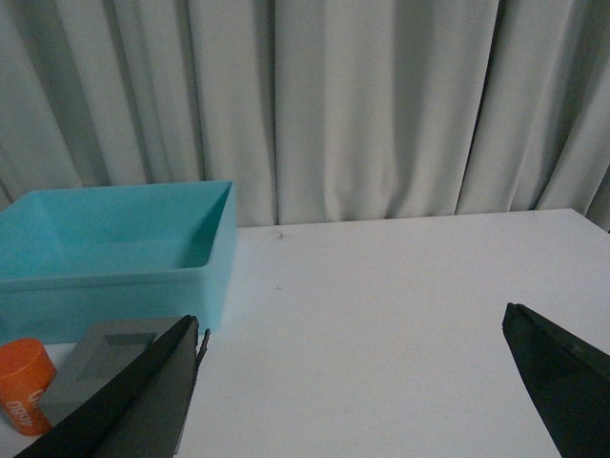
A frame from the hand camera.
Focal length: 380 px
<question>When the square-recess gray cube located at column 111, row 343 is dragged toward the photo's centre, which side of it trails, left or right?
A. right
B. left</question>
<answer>B</answer>
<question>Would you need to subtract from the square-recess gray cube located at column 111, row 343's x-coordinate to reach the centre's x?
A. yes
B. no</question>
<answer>B</answer>
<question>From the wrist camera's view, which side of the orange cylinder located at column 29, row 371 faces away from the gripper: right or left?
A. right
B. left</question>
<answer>B</answer>
